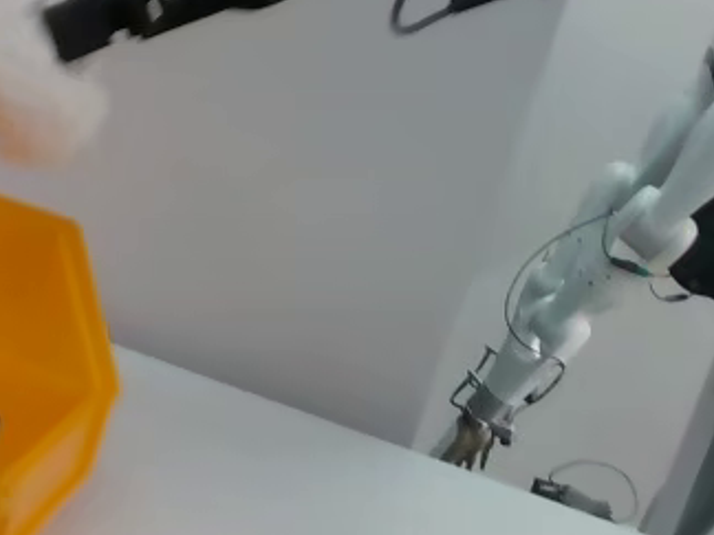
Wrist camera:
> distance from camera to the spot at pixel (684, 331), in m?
Roughly 2.18 meters.
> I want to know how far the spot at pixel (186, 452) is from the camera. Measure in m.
Roughly 0.66 meters.
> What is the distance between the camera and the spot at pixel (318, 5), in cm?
Roughly 77 centimeters.
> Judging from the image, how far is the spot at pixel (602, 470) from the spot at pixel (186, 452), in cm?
Roughly 168 centimeters.
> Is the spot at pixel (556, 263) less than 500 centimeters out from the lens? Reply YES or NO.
YES.
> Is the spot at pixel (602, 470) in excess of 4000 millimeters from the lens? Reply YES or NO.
NO.
